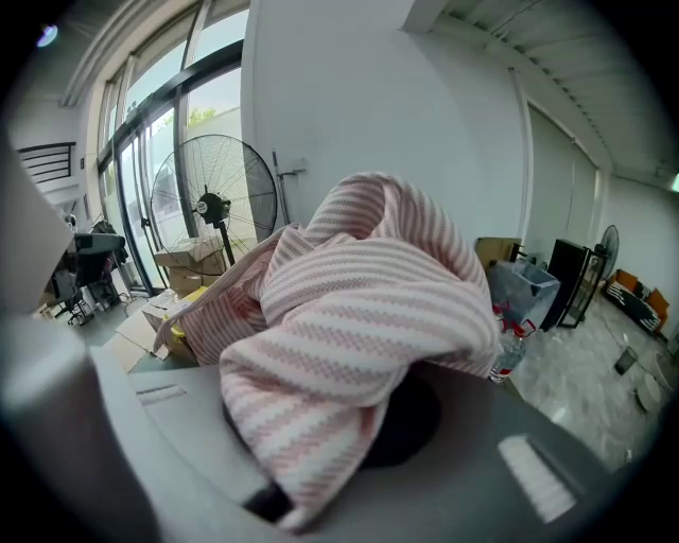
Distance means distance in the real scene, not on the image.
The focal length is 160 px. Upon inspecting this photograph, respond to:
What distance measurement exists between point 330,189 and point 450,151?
88.3 centimetres

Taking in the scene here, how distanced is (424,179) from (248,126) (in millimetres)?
1228

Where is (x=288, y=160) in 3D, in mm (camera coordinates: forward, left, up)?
(894, 295, 671)

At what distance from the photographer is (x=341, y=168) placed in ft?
2.991

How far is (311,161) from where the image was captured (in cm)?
89.8

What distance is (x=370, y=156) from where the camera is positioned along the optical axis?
2.867 feet

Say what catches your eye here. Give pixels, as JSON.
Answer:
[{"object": "garment", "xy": [350, 319]}]

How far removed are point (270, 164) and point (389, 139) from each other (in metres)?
0.782

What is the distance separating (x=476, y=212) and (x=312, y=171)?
4.125 ft

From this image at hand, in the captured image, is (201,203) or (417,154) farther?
(417,154)

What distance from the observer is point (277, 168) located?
90.1 cm

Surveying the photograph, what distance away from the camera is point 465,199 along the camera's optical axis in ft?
3.087

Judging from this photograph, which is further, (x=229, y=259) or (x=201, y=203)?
(x=229, y=259)

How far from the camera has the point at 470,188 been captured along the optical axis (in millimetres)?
902

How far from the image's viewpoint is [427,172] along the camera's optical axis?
89.0 centimetres

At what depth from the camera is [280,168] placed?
0.913 meters

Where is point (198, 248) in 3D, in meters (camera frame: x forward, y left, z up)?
(1.014, 1.040, 0.132)
